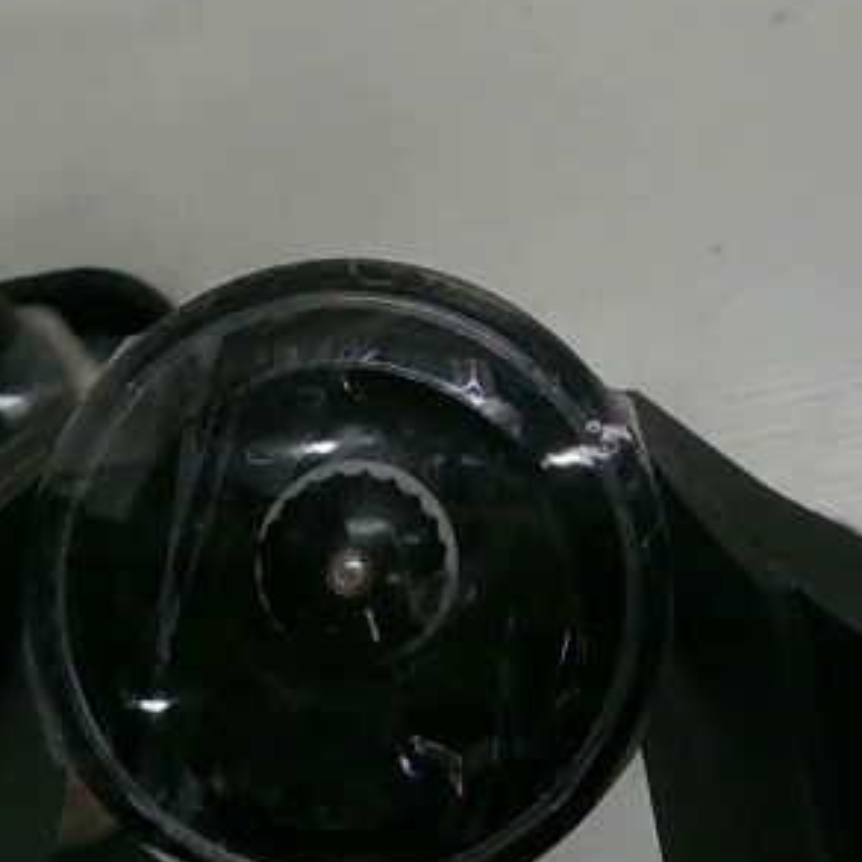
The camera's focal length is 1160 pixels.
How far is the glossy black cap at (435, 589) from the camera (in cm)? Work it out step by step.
Actual size ≈ 5.9 cm
Endpoints: (27, 589), (666, 589)
Apparent size = 666 - 27 = 639 px
Distance = focal length × actual size / apparent size = 1160 × 5.9 / 639 = 10.7 cm
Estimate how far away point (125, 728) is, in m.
0.104
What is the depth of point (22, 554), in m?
0.109
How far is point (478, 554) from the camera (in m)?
0.108
